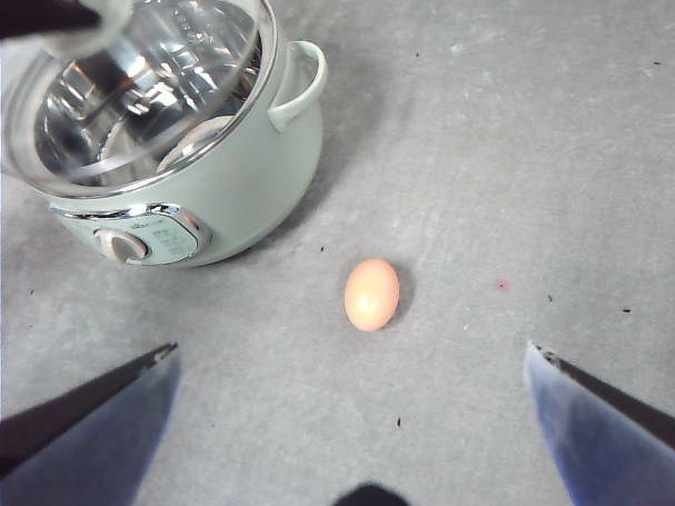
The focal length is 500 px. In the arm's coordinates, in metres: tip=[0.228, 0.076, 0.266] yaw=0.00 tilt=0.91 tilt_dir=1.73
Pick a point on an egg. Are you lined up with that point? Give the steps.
Egg: at (371, 294)
Spot straight below the gripper: (435, 475)
Gap right in the image ≈ -0.037 m
Gap up in the image ≈ 0.122 m
Image right, in the arm's axes = (cos(yaw), sin(yaw)) = (cos(0.00), sin(0.00)) = (1.000, 0.000)
Image up, in the arm's axes = (-sin(yaw), cos(yaw)) = (0.000, 1.000)
Move = gap right × image right + gap up × image up = -0.037 × (1.000, 0.000) + 0.122 × (0.000, 1.000) = (-0.037, 0.122) m
New position = tip + move = (0.228, 0.076) + (-0.037, 0.122) = (0.191, 0.198) m
Length of the move = √((-0.037)² + 0.122²) = 0.127 m
Lined up (within 0.02 m)? 0.127 ≥ 0.02, so no
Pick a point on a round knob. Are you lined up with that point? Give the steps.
Round knob: at (122, 247)
Spot straight below the gripper: (435, 475)
Gap right in the image ≈ -0.220 m
Gap up in the image ≈ 0.154 m
Image right, in the arm's axes = (cos(yaw), sin(yaw)) = (cos(0.00), sin(0.00)) = (1.000, 0.000)
Image up, in the arm's axes = (-sin(yaw), cos(yaw)) = (0.000, 1.000)
Move = gap right × image right + gap up × image up = -0.220 × (1.000, 0.000) + 0.154 × (0.000, 1.000) = (-0.220, 0.154) m
New position = tip + move = (0.228, 0.076) + (-0.220, 0.154) = (0.008, 0.230) m
Length of the move = √((-0.220)² + 0.154²) = 0.269 m
Lined up (within 0.02 m)? 0.269 ≥ 0.02, so no
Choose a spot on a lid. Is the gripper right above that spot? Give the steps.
Lid: at (107, 105)
Spot straight below the gripper: (435, 475)
Gap right in the image ≈ -0.273 m
Gap up in the image ≈ 0.308 m
Image right, in the arm's axes = (cos(yaw), sin(yaw)) = (cos(0.00), sin(0.00)) = (1.000, 0.000)
Image up, in the arm's axes = (-sin(yaw), cos(yaw)) = (0.000, 1.000)
Move = gap right × image right + gap up × image up = -0.273 × (1.000, 0.000) + 0.308 × (0.000, 1.000) = (-0.273, 0.308) m
New position = tip + move = (0.228, 0.076) + (-0.273, 0.308) = (-0.045, 0.384) m
Length of the move = √((-0.273)² + 0.308²) = 0.412 m
Lined up (within 0.02 m)? 0.412 ≥ 0.02, so no
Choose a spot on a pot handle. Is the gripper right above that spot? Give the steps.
Pot handle: at (283, 113)
Spot straight below the gripper: (435, 475)
Gap right in the image ≈ -0.087 m
Gap up in the image ≈ 0.232 m
Image right, in the arm's axes = (cos(yaw), sin(yaw)) = (cos(0.00), sin(0.00)) = (1.000, 0.000)
Image up, in the arm's axes = (-sin(yaw), cos(yaw)) = (0.000, 1.000)
Move = gap right × image right + gap up × image up = -0.087 × (1.000, 0.000) + 0.232 × (0.000, 1.000) = (-0.087, 0.232) m
New position = tip + move = (0.228, 0.076) + (-0.087, 0.232) = (0.141, 0.308) m
Length of the move = √((-0.087)² + 0.232²) = 0.248 m
Lined up (within 0.02 m)? 0.248 ≥ 0.02, so no
